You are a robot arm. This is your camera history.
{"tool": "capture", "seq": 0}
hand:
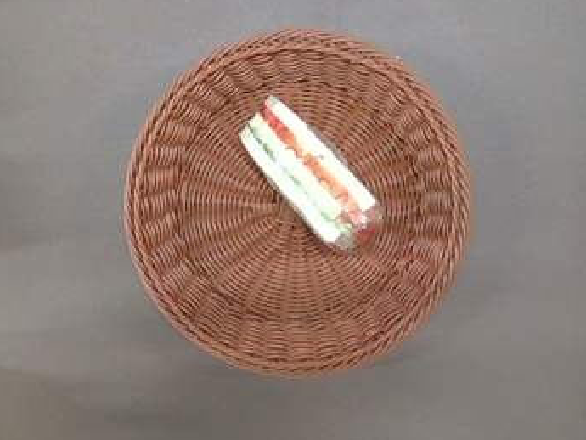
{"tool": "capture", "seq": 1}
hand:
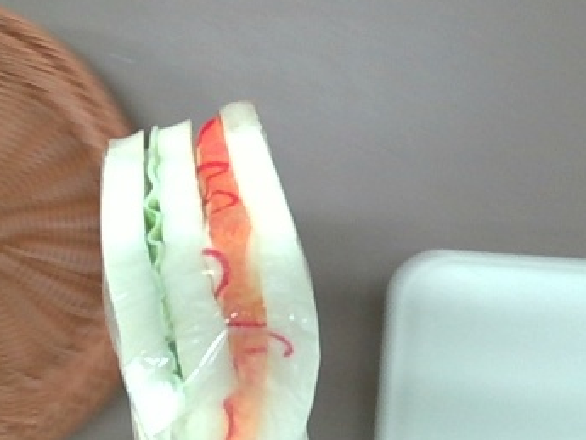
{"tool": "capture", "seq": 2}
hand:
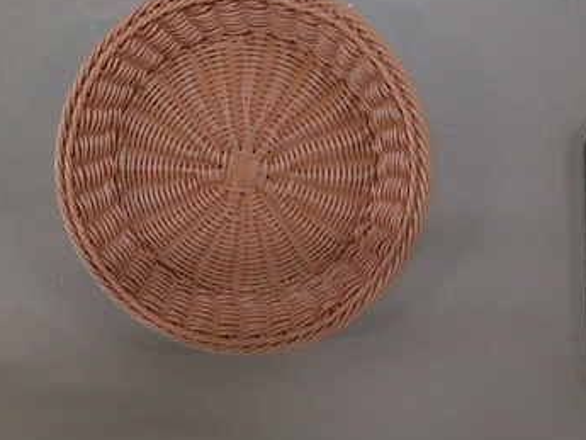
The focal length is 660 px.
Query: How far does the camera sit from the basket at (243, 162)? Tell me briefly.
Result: Roughly 55.7 centimeters.
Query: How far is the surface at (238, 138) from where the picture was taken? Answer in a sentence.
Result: The camera is 55.3 centimeters from the surface at (238, 138).
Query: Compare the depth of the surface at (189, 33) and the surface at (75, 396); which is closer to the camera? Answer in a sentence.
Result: The surface at (189, 33) is closest.
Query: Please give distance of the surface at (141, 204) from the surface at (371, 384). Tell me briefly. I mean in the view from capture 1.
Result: ~29.9 centimeters
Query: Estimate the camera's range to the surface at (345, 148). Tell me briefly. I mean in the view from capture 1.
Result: Roughly 42.7 centimeters.
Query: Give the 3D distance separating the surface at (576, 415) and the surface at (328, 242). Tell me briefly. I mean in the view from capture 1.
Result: Somewhere around 19.8 centimeters.
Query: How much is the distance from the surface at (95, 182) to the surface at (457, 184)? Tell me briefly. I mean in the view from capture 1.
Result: 23.1 centimeters or so.
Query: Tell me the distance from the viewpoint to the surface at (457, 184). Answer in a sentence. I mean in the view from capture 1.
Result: That's 42.4 centimeters.
